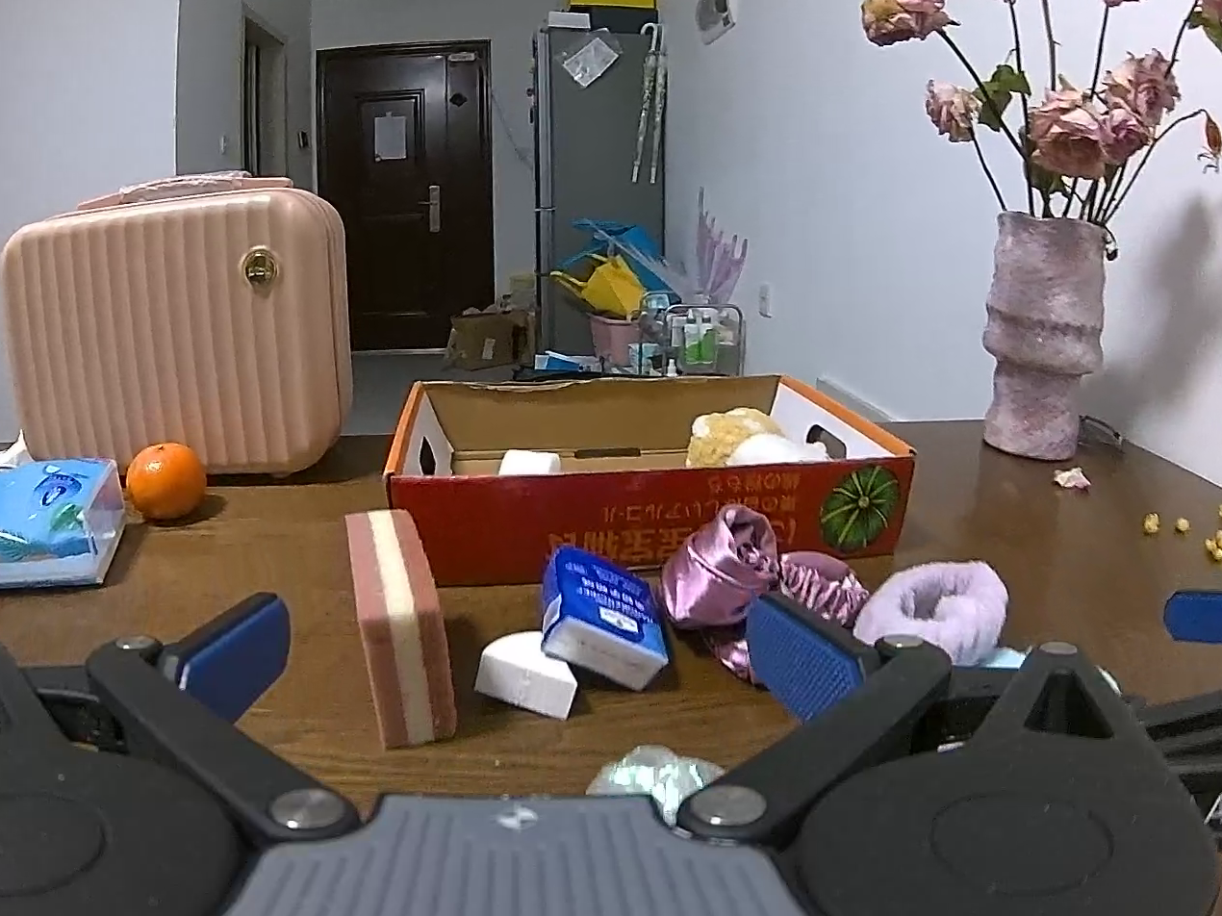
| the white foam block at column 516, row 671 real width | 4 centimeters |
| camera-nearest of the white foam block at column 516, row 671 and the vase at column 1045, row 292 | the white foam block |
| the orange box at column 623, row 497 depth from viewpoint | 40 centimeters |
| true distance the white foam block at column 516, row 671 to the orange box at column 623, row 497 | 13 centimeters |
